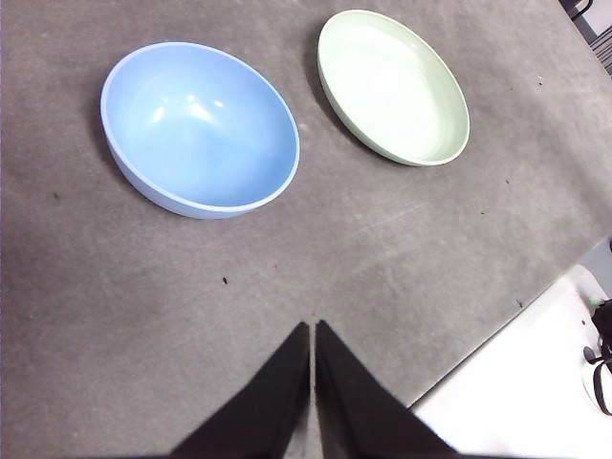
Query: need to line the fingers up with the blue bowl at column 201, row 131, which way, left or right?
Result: left
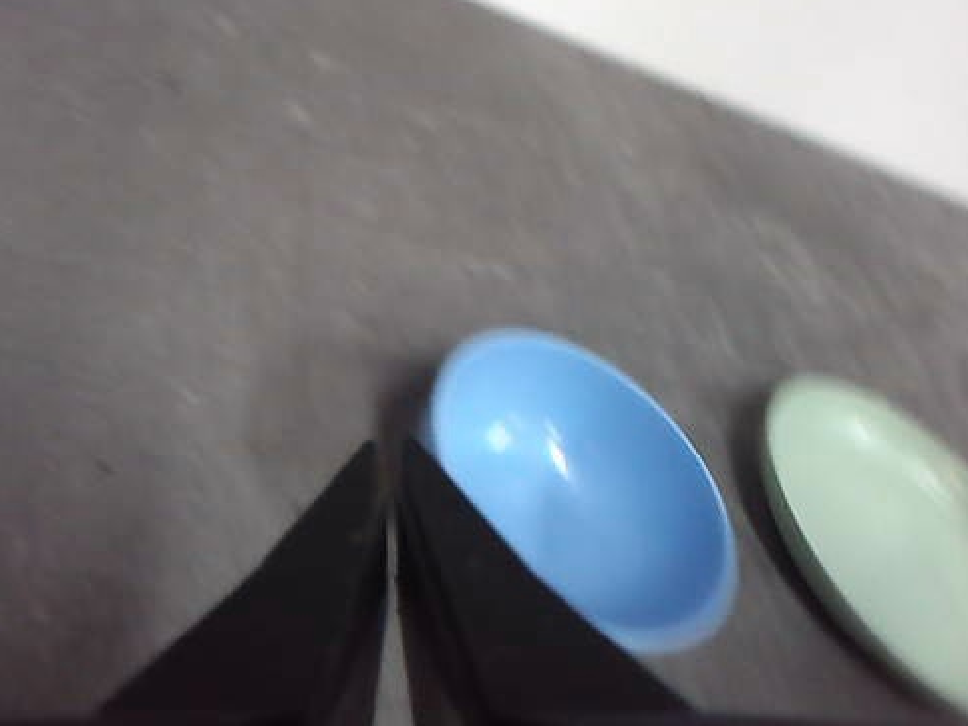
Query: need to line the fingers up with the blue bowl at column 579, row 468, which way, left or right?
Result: right
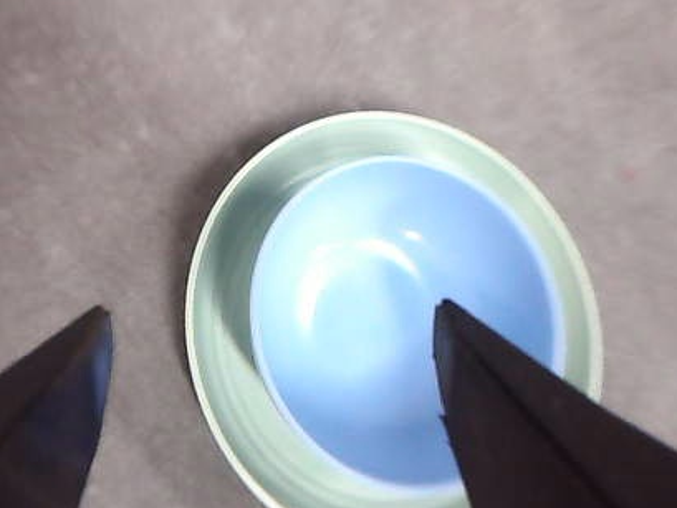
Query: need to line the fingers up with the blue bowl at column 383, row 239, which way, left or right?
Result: right
